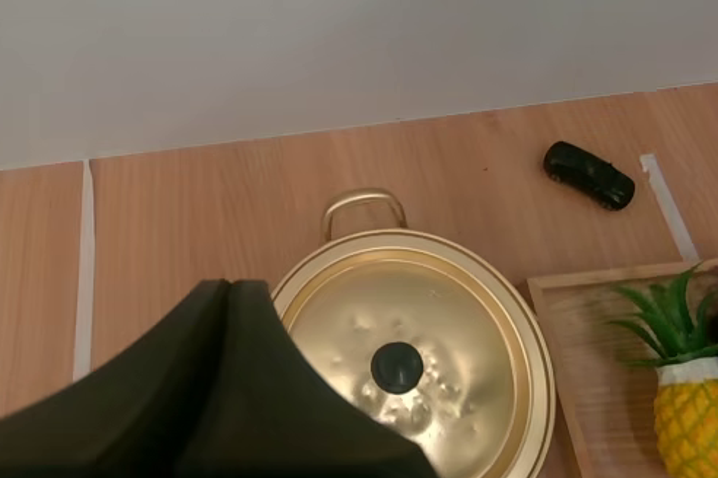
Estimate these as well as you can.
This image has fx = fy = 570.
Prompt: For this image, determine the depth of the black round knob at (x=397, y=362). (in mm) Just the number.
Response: 318

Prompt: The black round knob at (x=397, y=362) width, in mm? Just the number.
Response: 28

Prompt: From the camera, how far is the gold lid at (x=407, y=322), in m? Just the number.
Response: 0.335

